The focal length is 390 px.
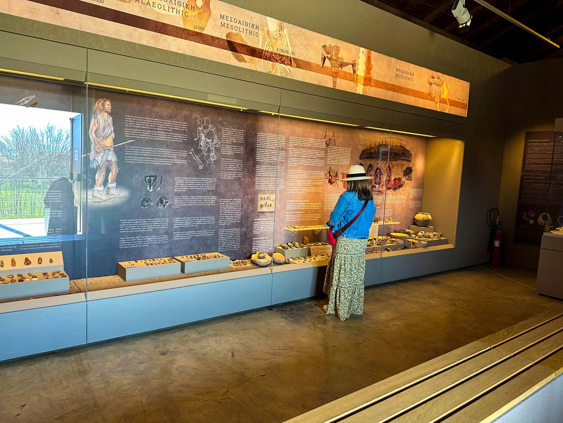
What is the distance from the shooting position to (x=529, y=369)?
210 centimetres

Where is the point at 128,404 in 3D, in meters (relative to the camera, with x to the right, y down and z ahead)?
(-1.27, 1.60, 3.27)

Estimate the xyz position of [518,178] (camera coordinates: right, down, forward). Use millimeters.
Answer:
(5703, -802, 9445)

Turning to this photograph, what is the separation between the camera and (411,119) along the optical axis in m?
7.43

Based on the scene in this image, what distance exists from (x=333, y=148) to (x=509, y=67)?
591 centimetres

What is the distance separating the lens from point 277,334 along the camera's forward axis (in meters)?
4.86

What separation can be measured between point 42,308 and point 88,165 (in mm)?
1533

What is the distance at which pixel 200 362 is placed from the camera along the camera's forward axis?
4051mm

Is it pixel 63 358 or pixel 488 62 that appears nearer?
pixel 63 358

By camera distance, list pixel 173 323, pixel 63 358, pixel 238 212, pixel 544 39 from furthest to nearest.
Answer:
1. pixel 544 39
2. pixel 238 212
3. pixel 173 323
4. pixel 63 358

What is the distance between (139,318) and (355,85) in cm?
480

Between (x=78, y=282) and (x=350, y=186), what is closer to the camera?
(x=78, y=282)

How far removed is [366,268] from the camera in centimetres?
696

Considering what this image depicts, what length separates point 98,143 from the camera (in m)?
4.34

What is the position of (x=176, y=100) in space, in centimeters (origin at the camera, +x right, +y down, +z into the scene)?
(-132, -138, 491)

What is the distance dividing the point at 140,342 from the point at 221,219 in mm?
1942

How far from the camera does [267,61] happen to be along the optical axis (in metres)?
5.36

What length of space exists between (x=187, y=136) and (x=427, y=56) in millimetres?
5159

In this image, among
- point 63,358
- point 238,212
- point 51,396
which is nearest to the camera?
point 51,396

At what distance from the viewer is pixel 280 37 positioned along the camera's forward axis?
5.44m

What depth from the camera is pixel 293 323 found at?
525cm

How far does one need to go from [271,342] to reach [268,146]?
110 inches

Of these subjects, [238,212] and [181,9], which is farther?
[238,212]
